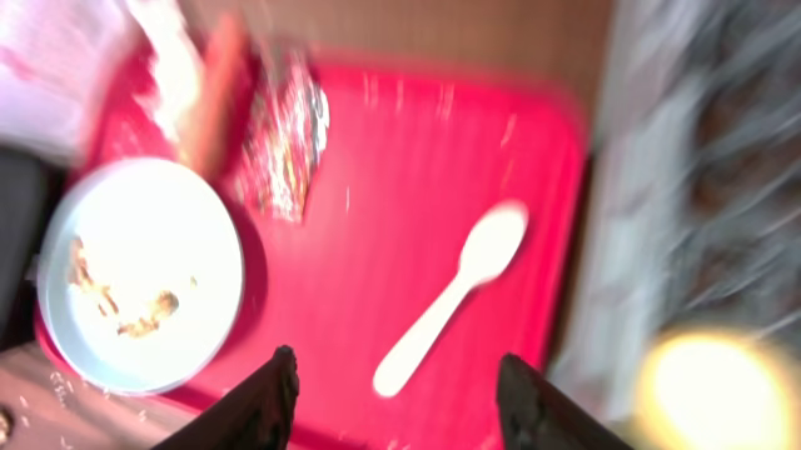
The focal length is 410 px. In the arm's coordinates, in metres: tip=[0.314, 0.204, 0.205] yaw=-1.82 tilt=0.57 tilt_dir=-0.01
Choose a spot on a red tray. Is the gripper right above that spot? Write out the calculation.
Red tray: pixel (446, 145)
Going straight down, the gripper lands at: (440, 304)
Error right in the image ≈ 0.004 m
Error up in the image ≈ 0.123 m
Image right, in the arm's axes = (cos(yaw), sin(yaw)) = (cos(-1.82), sin(-1.82)) = (-0.247, -0.969)
Image up, in the arm's axes = (-sin(yaw), cos(yaw)) = (0.969, -0.247)
Move = error right * image right + error up * image up = 0.004 * (-0.247, -0.969) + 0.123 * (0.969, -0.247) = (0.118, -0.034) m
Target = tip + move = (0.314, 0.204) + (0.118, -0.034) = (0.432, 0.170) m
Length of the move = sqrt(0.118^2 + (-0.034)^2) = 0.123 m
Lined up (within 0.02 m)? 0.123 >= 0.02, so no
